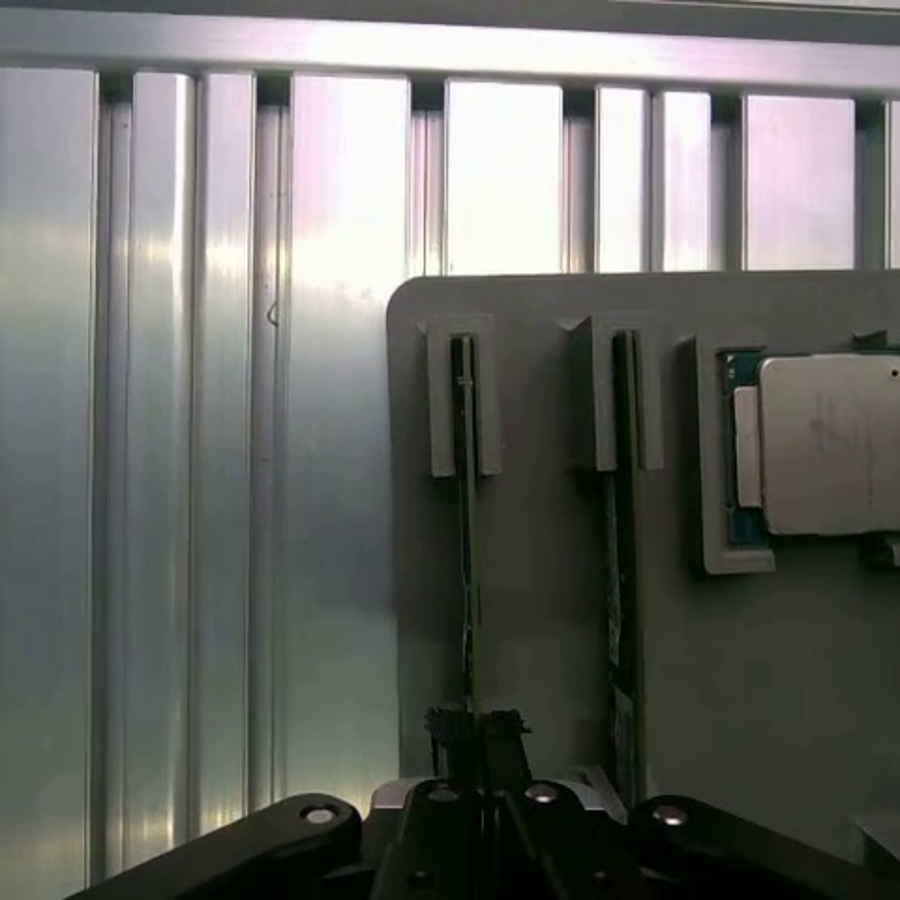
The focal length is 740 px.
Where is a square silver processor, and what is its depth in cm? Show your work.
Position in the image: (837, 411)
Endpoints: (836, 354), (842, 532)
Size in pixels = √((842 - 836)² + (532 - 354)²) = 178 px
Actual size ≈ 4.2 cm
Depth = focal length · actual size / size in pixels = 740 · 4.2 / 178 = 17.5 cm
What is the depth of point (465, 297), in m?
0.184
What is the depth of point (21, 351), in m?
0.186
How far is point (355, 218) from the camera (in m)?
0.190
